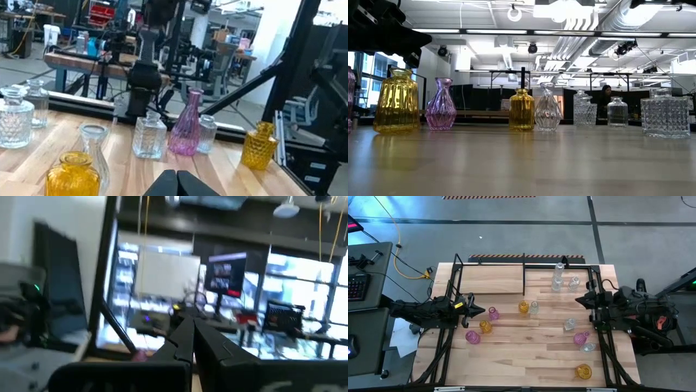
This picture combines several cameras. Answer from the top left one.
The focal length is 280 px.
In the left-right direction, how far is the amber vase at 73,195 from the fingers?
9.7 cm to the left or so.
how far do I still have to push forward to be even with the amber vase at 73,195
It's 16.4 cm.
